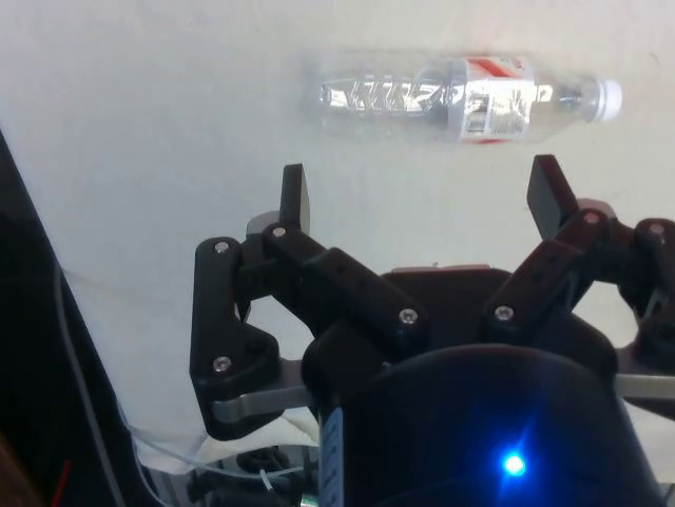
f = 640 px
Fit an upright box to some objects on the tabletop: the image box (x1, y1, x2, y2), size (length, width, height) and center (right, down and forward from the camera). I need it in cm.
clear plastic bottle: [310, 52, 622, 144], [22.8, 8.4, 6.7], [9.6, -11.0, 49.8] cm

